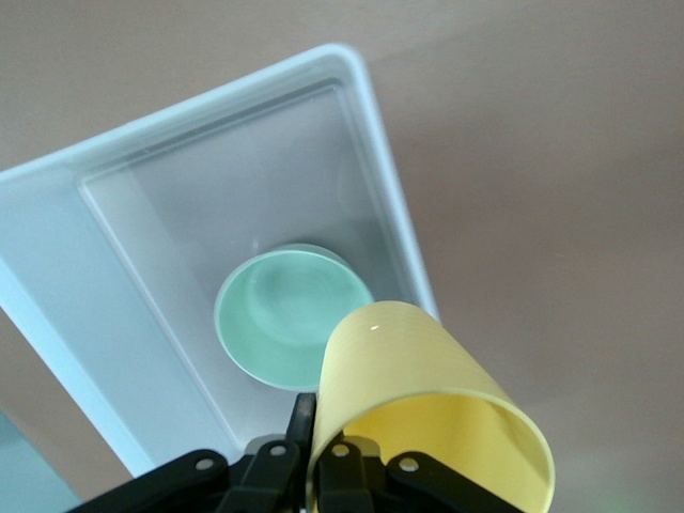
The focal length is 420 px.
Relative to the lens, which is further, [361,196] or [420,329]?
[361,196]

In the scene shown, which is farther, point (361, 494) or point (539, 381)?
point (539, 381)

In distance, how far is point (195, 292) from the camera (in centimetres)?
34.7

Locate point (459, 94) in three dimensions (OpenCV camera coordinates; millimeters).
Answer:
(79, -116, 287)

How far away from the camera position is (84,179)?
30.9 cm

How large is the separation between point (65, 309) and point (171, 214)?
0.099 m

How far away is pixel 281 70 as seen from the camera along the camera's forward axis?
0.917ft

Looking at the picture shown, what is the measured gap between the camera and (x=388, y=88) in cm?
28.5

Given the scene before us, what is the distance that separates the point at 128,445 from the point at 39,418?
0.580ft

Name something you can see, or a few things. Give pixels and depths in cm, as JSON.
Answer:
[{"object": "cup", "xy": [428, 418], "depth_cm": 20.6}]

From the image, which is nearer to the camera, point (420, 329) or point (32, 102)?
point (420, 329)

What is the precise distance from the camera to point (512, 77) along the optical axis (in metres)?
0.282

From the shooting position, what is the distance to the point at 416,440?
0.668 ft

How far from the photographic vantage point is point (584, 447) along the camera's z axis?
41.4 cm

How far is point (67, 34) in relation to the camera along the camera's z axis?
273 millimetres

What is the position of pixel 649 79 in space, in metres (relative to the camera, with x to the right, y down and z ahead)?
(0.208, -0.124, 0.281)

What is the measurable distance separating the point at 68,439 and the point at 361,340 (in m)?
0.407

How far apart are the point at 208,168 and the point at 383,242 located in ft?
0.472
